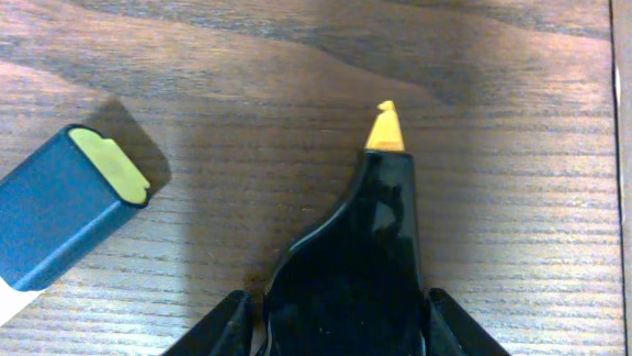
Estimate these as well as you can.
By my estimate, the spot at (319, 192) is 3.7 inches from the camera.
Relative to the camera, the spot at (418, 314) sits at a depth of 3.1 inches.
Along the camera's viewing axis, the spot at (594, 132) is 3.6 inches out.
Measured from the camera, the spot at (475, 10) is 3.5 inches away.
